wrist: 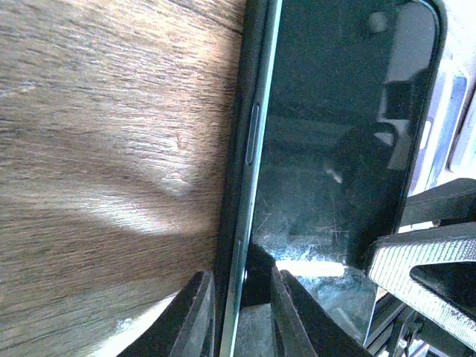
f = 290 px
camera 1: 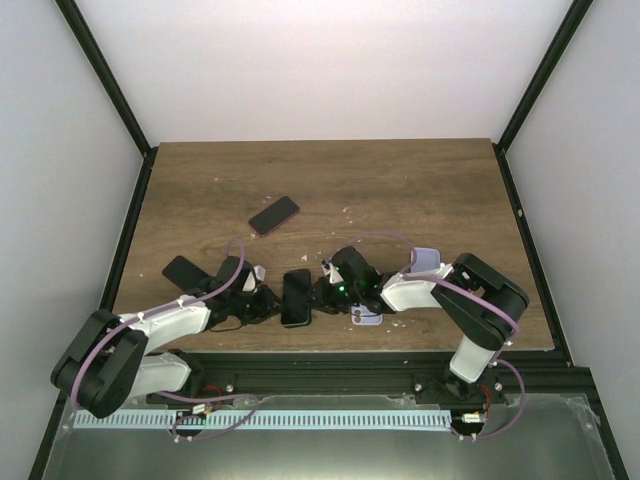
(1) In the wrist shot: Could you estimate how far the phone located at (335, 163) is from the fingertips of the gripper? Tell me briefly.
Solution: The phone located at (335, 163) is 5.5cm away.
